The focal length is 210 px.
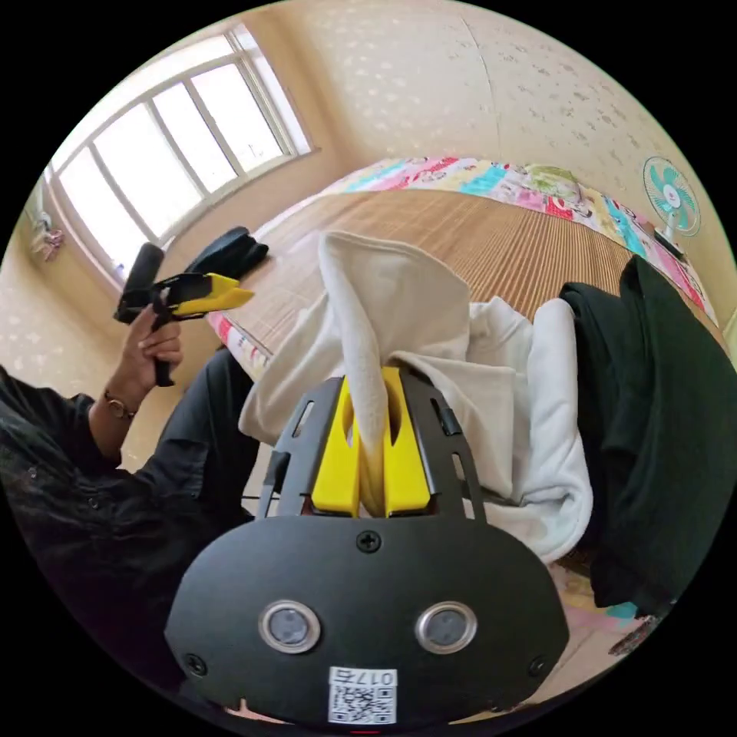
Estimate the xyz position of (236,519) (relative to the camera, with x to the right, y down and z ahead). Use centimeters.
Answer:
(-28.5, 30.6, 34.8)

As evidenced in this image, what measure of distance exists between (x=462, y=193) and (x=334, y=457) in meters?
0.976

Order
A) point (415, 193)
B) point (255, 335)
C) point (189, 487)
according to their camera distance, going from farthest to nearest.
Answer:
point (415, 193) → point (255, 335) → point (189, 487)

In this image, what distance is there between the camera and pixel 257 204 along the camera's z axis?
1211mm

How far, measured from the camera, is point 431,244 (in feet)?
1.506

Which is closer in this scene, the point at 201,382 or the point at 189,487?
the point at 189,487

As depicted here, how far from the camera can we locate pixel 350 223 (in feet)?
2.103

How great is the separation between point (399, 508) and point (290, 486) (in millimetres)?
36

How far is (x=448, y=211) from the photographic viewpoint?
0.538 m

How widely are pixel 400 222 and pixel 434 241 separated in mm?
178

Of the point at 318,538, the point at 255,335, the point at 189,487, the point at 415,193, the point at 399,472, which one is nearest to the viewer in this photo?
the point at 318,538

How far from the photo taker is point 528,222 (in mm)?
435

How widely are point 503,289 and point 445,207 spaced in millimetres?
447

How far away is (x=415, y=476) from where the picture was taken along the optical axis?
6.6 centimetres

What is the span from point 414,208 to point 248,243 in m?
0.646

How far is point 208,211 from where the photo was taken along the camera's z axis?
39.88 inches

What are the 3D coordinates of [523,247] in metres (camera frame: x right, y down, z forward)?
(0.369, -0.307, 0.385)

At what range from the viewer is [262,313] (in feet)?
1.603

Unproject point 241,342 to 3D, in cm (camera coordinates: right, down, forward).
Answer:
(-30.3, -7.8, 45.5)

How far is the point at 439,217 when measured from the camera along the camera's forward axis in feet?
1.720

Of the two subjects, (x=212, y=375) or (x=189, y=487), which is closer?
(x=189, y=487)

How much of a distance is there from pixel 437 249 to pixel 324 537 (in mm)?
549

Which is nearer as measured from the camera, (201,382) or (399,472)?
(399,472)
